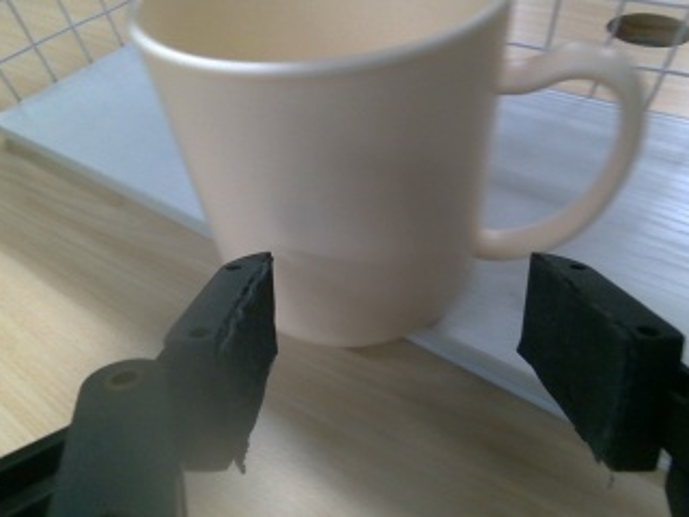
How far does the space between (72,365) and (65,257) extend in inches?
2.35

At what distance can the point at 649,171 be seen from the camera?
0.600 feet

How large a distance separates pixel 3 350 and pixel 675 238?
0.251 m

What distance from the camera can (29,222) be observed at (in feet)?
0.752

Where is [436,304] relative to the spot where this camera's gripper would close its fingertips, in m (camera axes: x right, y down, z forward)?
(0.016, 0.008, 0.032)

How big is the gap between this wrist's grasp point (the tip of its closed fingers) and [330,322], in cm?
4.0

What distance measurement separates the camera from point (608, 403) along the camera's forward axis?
0.072 metres

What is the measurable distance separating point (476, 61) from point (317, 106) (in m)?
0.035

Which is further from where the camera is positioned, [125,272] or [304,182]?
[125,272]

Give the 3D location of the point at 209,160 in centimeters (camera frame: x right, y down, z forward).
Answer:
(-3.2, -2.3, 11.3)

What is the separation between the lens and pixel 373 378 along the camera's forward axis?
15.5cm

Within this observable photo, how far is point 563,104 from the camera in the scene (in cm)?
21.9

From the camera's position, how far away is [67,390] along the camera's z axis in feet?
0.544

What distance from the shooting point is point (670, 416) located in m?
0.068

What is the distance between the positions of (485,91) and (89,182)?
0.215 meters

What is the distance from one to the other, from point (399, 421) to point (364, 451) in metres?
0.014

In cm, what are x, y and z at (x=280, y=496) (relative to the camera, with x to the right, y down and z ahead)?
(-1.8, 6.8, 13.4)

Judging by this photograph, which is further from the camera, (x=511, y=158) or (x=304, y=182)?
(x=511, y=158)

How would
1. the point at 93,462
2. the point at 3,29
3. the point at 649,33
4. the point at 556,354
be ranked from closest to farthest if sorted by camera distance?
the point at 93,462 < the point at 556,354 < the point at 649,33 < the point at 3,29

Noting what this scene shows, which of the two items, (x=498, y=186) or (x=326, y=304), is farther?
(x=498, y=186)

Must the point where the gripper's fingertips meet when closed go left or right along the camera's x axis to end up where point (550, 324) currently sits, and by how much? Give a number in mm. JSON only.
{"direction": "right", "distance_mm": 28}

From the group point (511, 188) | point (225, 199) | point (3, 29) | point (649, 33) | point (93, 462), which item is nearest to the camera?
point (93, 462)

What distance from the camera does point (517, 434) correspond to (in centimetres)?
13.8

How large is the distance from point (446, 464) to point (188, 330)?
9.6 cm

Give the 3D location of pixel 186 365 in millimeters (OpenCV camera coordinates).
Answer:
(-23, 15, 69)

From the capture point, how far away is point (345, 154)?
0.327 ft

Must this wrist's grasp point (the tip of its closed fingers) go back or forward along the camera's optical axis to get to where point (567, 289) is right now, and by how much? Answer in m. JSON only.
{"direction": "back", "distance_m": 0.029}
